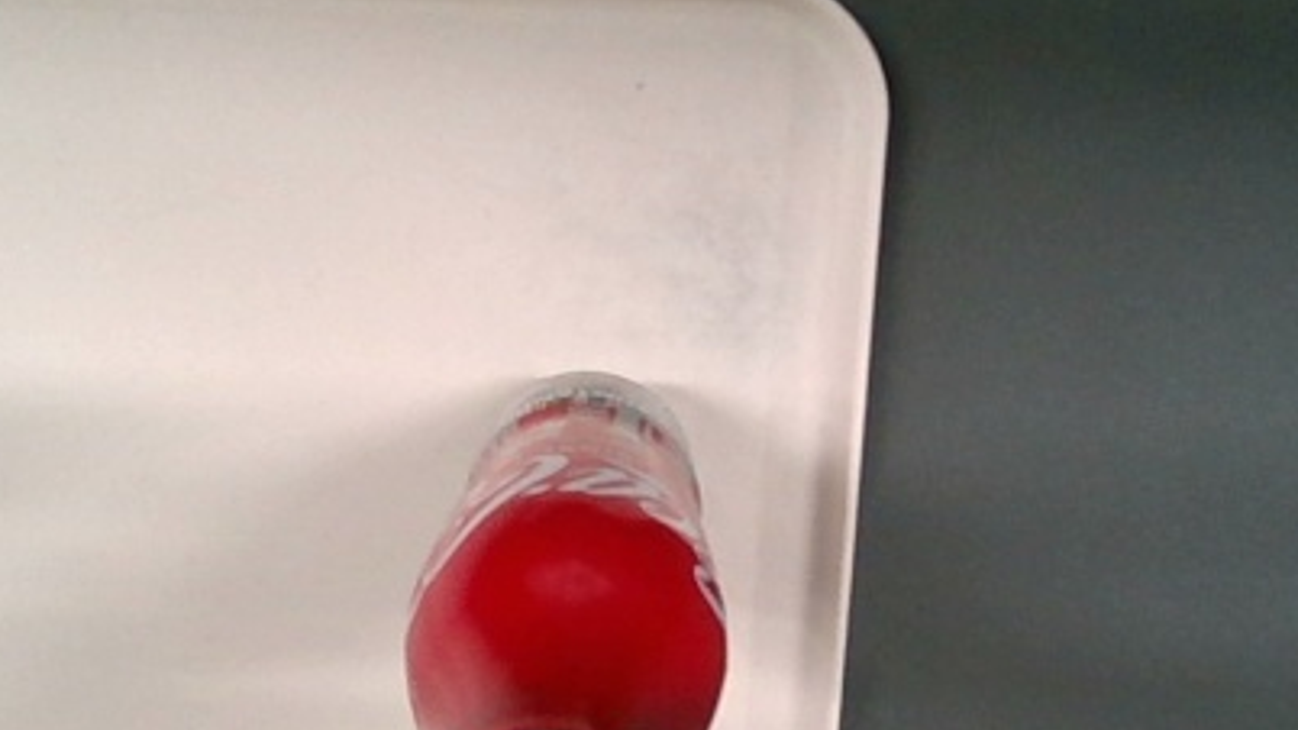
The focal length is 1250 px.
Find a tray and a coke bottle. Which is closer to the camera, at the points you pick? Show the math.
Tray: at (56, 311), depth: about 33.3 cm
Coke bottle: at (566, 650), depth: about 16.0 cm
Compare the depths: 16.0 < 33.3
Closer: coke bottle
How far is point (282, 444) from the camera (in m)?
0.335
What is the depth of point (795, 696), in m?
0.336
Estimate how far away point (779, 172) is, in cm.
32.0
